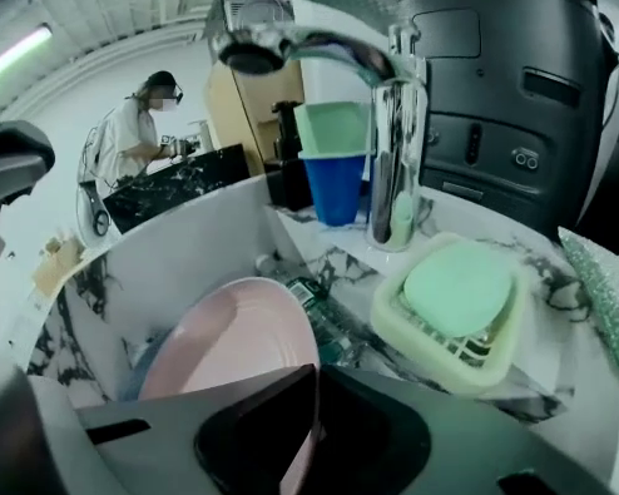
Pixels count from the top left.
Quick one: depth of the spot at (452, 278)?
Approximately 100 millimeters
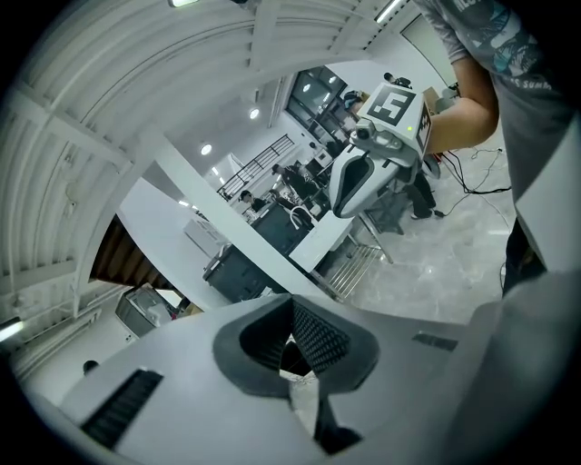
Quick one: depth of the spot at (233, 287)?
Approximately 1412 millimeters
